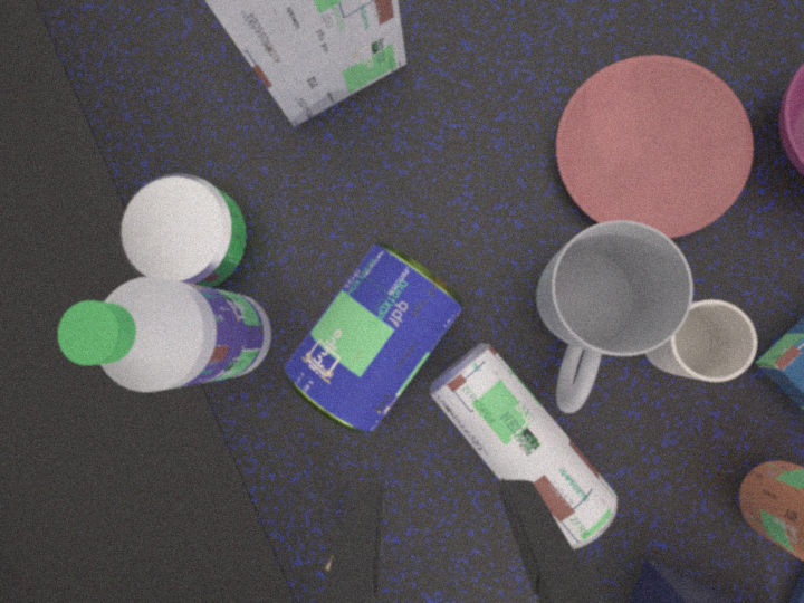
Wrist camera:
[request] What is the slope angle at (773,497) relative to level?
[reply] roughly 90°
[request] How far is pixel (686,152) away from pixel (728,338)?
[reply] roughly 14 centimeters
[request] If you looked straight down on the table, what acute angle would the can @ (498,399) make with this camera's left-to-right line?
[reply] roughly 50°
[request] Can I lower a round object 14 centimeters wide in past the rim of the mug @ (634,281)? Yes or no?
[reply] no
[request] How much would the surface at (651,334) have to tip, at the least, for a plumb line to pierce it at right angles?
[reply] roughly 88°
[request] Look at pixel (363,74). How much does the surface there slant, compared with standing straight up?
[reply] roughly 0°
